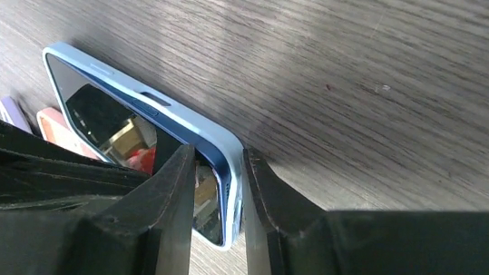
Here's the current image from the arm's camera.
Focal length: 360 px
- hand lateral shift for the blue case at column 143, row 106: left by 1.4 inches
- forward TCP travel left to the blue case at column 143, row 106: 1.1 inches
